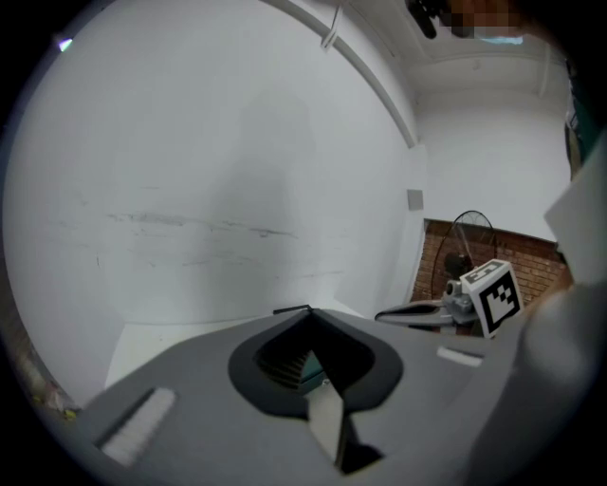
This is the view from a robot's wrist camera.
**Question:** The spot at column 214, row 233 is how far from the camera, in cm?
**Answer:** 32.7

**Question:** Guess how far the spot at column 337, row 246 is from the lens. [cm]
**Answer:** 61.6

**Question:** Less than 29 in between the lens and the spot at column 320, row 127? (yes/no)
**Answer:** Yes.

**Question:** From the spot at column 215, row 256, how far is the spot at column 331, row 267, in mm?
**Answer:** 455

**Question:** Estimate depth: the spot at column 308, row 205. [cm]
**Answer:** 48.6

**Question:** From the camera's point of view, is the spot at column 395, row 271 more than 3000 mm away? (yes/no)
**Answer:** No.

